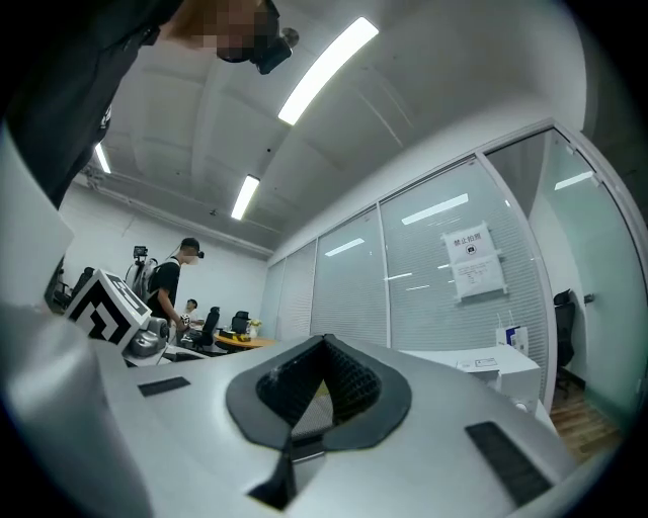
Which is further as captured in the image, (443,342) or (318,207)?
(318,207)

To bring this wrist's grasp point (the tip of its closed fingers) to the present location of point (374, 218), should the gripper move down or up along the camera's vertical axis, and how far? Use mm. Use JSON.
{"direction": "up", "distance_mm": 489}

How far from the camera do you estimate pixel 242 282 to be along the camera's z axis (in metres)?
3.346

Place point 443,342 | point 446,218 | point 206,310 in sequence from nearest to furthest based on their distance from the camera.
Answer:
point 443,342 < point 446,218 < point 206,310

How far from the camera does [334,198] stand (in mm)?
2294

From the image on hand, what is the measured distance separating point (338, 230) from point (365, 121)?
1.580 meters

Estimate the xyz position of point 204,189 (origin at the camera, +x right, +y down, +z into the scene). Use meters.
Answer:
(-2.826, -1.627, 2.876)

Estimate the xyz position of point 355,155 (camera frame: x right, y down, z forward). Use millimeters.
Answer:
(494, -1648, 2144)

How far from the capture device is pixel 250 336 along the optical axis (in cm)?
206.3

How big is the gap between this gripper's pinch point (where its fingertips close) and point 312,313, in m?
1.874

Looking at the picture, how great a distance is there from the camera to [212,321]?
2.564 metres

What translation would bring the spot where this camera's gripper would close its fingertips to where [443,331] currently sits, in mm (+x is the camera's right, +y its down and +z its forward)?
(763, 407, 672)

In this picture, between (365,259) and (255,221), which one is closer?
(365,259)

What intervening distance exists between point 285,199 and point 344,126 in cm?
188.0

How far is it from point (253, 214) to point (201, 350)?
3276 mm

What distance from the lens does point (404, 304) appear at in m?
1.048

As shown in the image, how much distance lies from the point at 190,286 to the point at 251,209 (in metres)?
2.225

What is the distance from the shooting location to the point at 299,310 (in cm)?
211.9

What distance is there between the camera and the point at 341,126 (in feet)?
5.794

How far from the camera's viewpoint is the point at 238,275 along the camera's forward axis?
3.327 metres

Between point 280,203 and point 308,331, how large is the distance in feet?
8.783

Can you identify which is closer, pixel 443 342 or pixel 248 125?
pixel 443 342

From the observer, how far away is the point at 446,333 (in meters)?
0.764

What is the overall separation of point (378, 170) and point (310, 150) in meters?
1.164

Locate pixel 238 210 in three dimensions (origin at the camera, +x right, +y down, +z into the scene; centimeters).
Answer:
(-150.9, -84.2, 242.1)

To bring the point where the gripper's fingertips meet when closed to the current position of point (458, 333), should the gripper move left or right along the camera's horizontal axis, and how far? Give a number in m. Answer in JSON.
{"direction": "right", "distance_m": 0.820}

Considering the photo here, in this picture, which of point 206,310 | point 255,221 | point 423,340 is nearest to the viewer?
point 423,340
